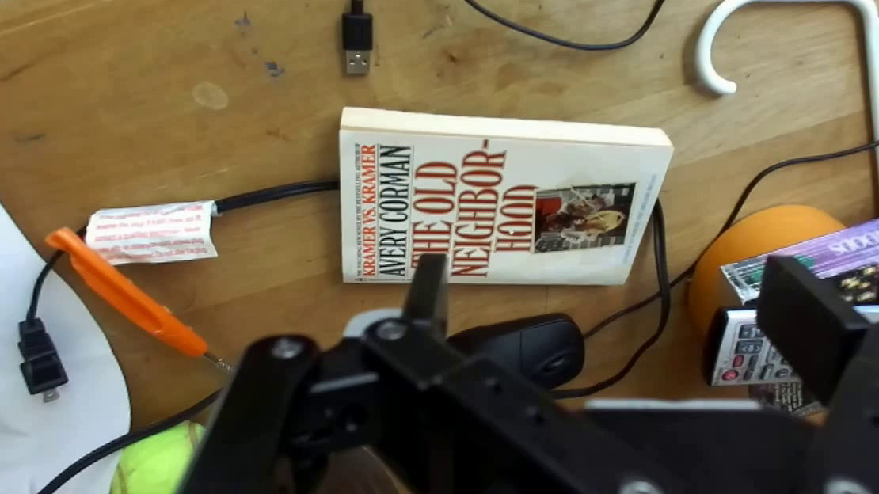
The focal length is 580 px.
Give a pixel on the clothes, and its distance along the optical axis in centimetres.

I'd need a view that shows the clothes, and this one doesn't.

Give the pixel coordinates of a black mouse.

(x=527, y=348)

Can you see a white book? Return a boolean.

True

